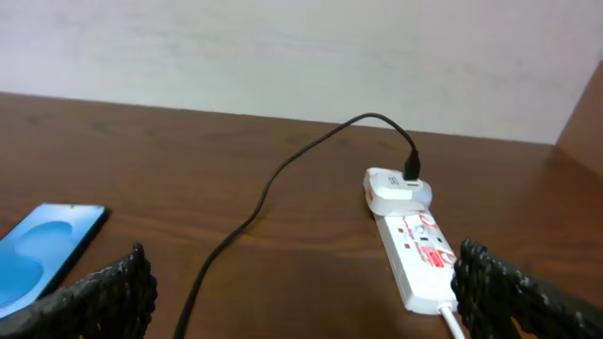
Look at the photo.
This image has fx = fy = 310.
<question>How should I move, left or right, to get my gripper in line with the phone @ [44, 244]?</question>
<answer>Left</answer>
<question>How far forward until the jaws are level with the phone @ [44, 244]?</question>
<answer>15.9 cm</answer>
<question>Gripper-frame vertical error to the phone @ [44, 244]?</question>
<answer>11.5 cm down</answer>
